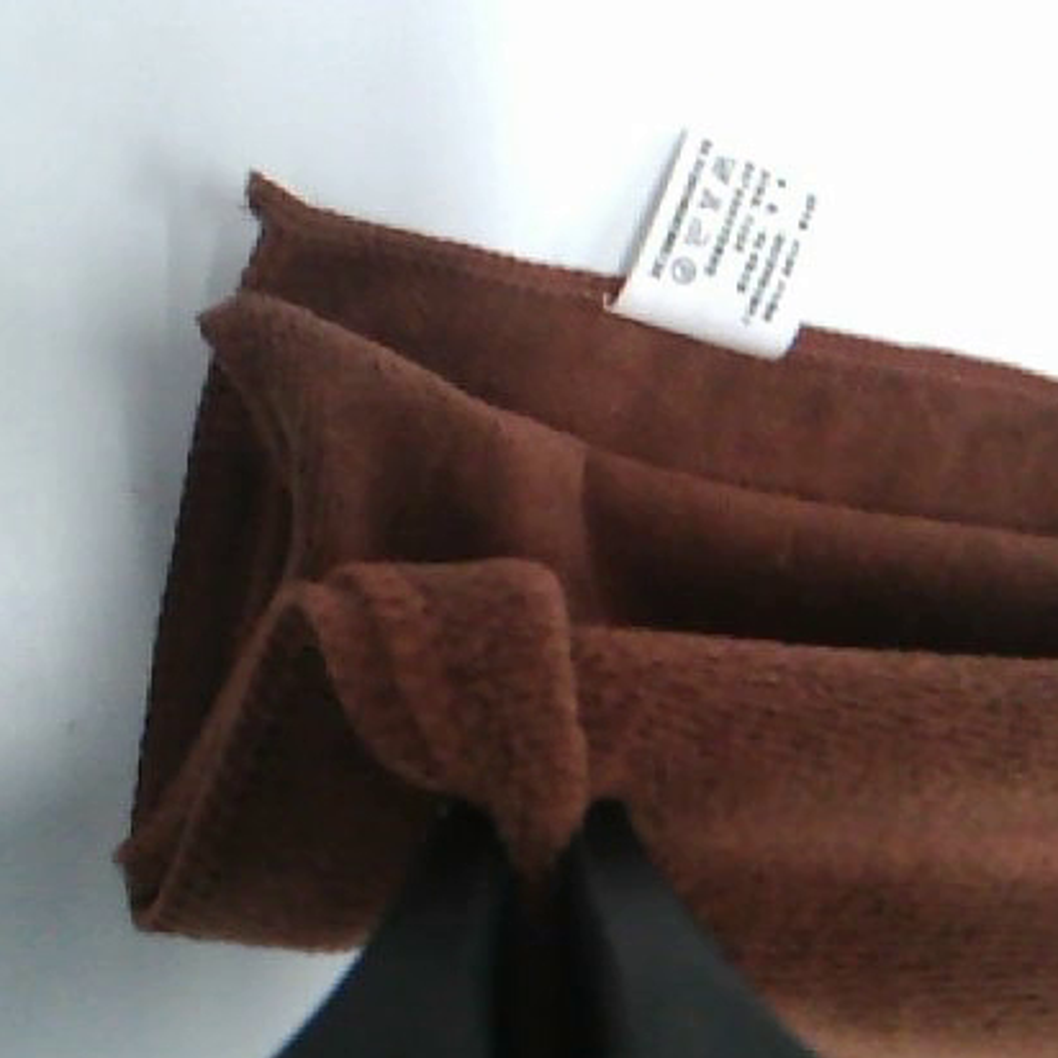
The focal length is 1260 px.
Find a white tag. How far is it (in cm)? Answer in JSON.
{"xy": [728, 242], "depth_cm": 19.3}
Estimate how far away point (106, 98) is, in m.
0.168
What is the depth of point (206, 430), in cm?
16.7
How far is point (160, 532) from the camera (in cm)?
17.1
